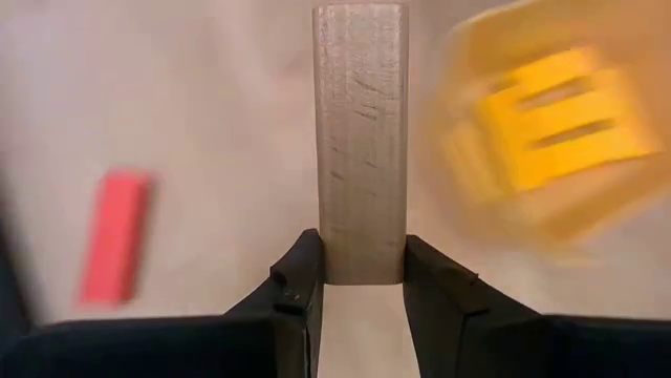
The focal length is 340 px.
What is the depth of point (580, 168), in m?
0.257
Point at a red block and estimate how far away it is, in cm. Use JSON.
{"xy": [108, 285], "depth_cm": 18.9}
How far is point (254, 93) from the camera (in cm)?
24.0
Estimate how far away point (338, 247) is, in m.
0.095
